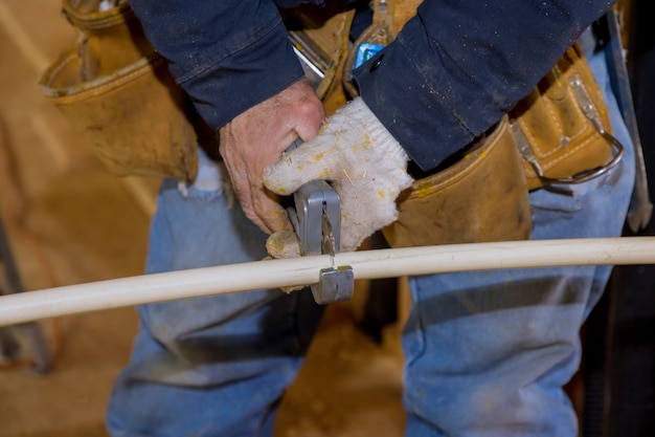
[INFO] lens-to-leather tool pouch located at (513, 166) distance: 1.24 m
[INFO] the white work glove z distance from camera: 1.15 m
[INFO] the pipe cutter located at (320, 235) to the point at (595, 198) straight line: 0.34 m
